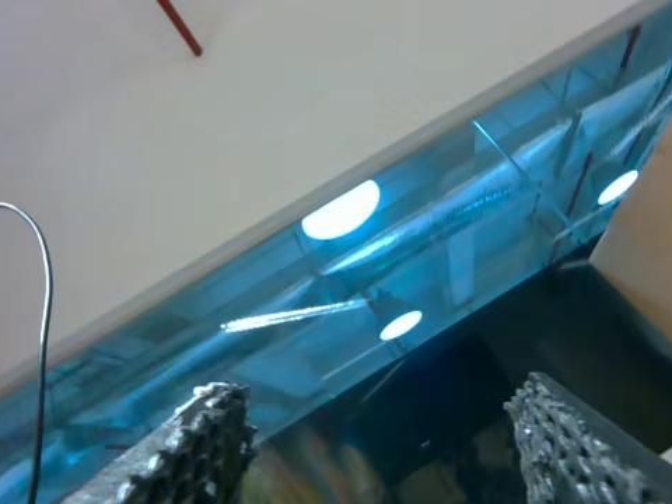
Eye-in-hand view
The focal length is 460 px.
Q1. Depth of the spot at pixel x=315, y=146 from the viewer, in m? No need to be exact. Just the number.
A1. 1.16

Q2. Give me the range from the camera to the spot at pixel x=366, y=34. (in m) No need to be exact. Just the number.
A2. 1.22

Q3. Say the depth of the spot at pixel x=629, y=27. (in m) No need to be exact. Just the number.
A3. 1.17

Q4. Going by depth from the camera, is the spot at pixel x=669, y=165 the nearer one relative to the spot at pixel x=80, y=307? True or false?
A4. true

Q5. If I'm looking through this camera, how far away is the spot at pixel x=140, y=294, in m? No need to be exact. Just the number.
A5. 1.13

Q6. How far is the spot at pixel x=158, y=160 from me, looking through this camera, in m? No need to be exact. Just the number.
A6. 1.20

